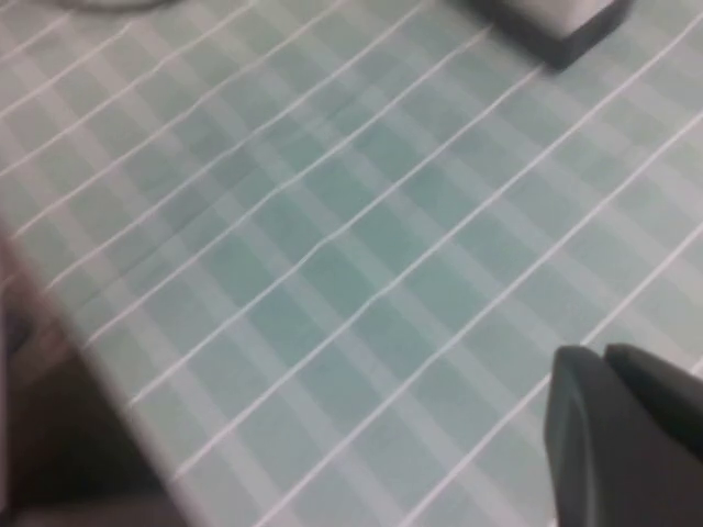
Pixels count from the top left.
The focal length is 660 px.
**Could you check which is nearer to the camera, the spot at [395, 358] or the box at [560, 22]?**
spot at [395, 358]

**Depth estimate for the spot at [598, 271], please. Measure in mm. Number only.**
303

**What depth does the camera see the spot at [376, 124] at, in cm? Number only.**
34.8

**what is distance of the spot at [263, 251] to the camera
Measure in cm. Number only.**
32.0

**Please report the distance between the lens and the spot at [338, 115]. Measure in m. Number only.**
0.353

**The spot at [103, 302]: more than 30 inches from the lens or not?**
No.

